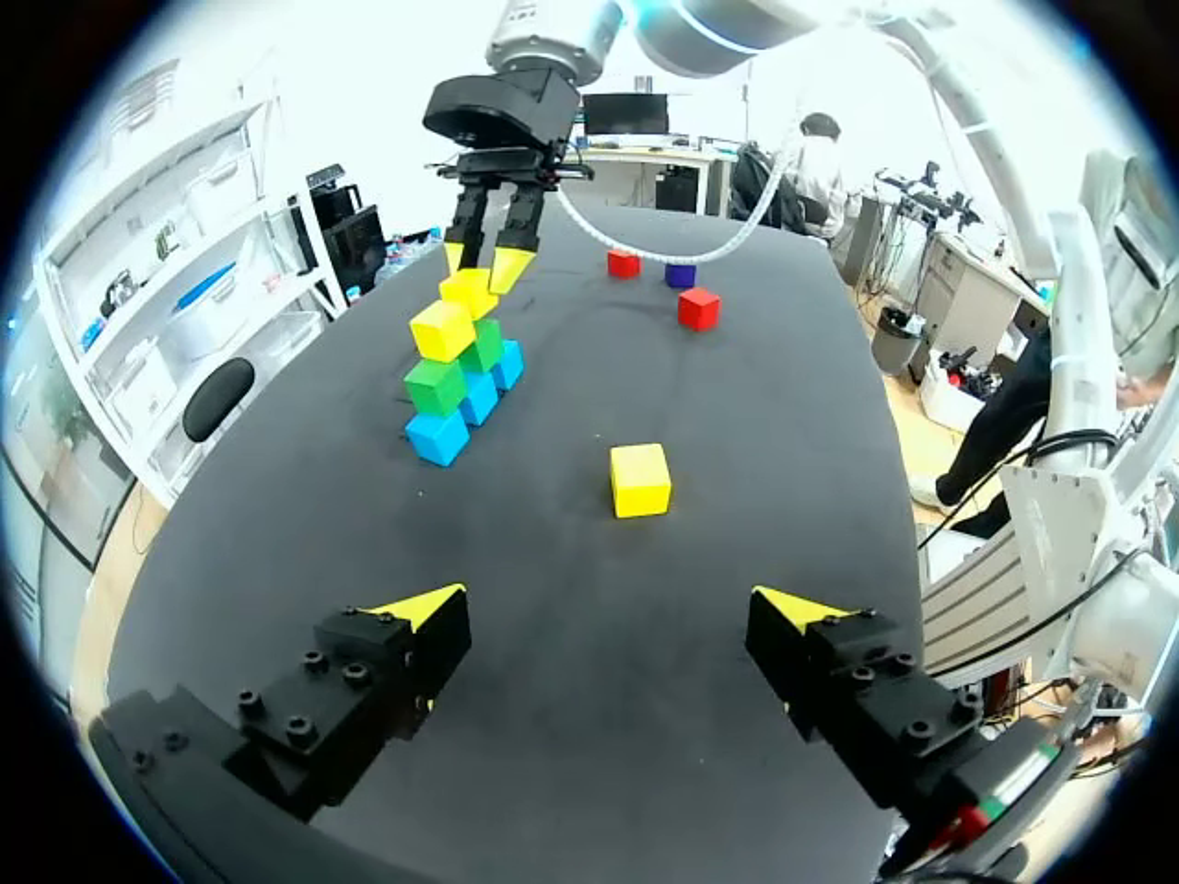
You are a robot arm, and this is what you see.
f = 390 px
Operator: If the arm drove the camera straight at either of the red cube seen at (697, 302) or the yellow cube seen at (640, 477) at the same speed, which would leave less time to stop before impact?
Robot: The yellow cube
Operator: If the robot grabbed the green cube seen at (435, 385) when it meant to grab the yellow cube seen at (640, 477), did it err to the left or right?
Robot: Left
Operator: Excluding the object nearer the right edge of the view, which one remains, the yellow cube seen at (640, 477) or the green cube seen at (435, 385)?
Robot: The green cube
